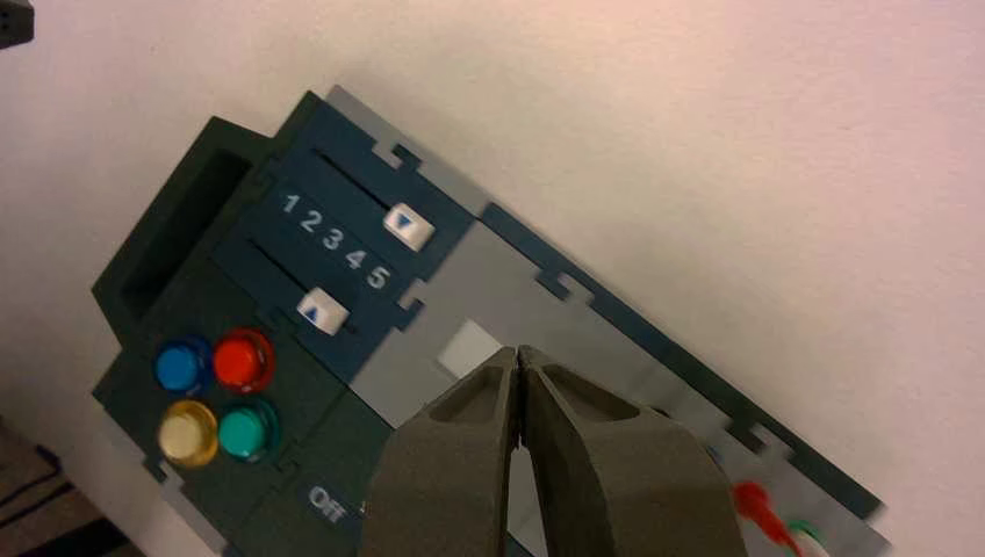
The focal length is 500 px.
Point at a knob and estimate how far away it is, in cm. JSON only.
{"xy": [409, 225], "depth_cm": 21.5}
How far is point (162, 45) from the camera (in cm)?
36.7
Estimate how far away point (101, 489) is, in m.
0.354
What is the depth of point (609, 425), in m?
0.086
